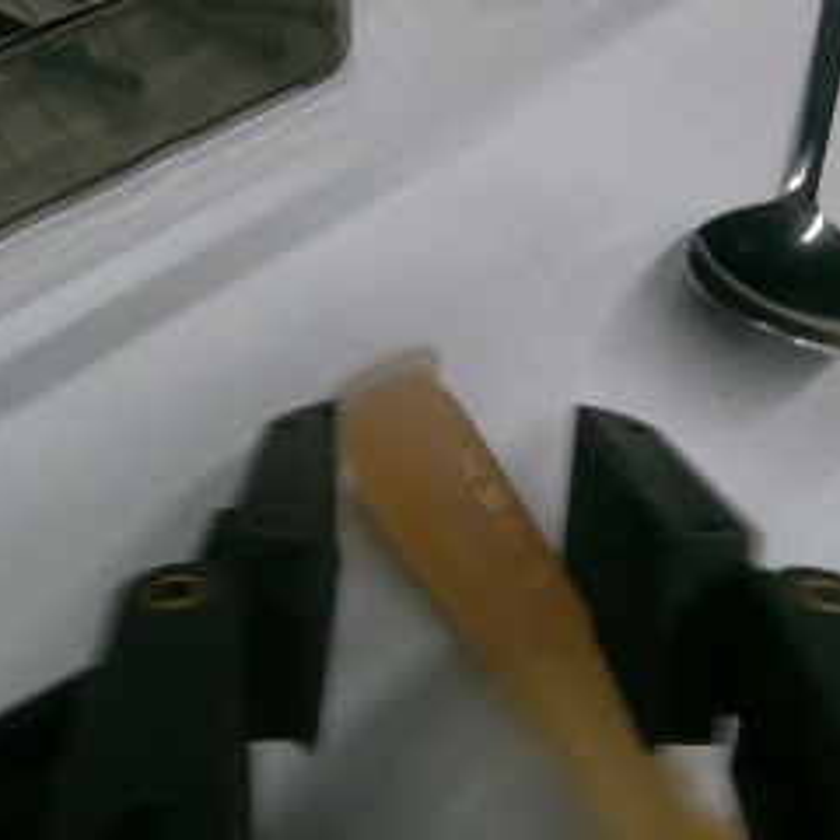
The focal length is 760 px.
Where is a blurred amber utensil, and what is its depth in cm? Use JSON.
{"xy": [488, 540], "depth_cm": 9.0}
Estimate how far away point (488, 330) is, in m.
0.13
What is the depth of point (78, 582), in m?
0.11
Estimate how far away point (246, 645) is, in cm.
6.6
